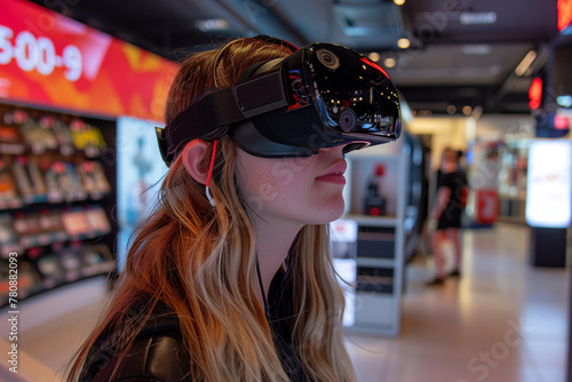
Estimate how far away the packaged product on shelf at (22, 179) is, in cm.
334.8
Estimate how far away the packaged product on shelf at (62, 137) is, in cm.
372.5
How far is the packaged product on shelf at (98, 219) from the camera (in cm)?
410.5
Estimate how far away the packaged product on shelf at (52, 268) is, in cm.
361.5
